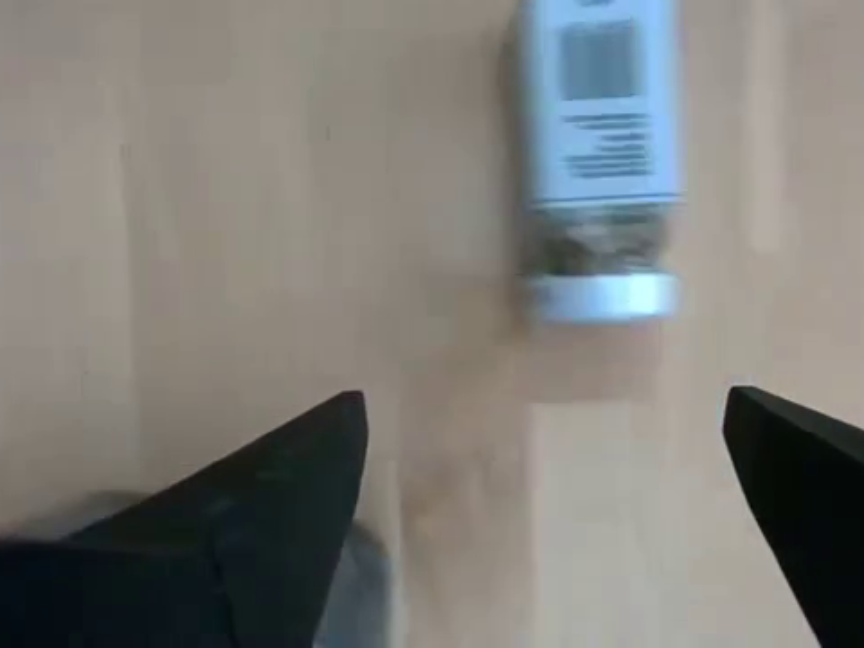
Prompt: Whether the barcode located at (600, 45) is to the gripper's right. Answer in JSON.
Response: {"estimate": true}

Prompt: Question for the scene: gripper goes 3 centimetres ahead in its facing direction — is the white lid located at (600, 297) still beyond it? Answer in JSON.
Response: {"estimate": true}

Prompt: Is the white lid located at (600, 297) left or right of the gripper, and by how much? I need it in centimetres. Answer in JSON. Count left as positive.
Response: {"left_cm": -2.2}

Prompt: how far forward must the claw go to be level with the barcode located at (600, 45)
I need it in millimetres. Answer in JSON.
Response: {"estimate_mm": 86}

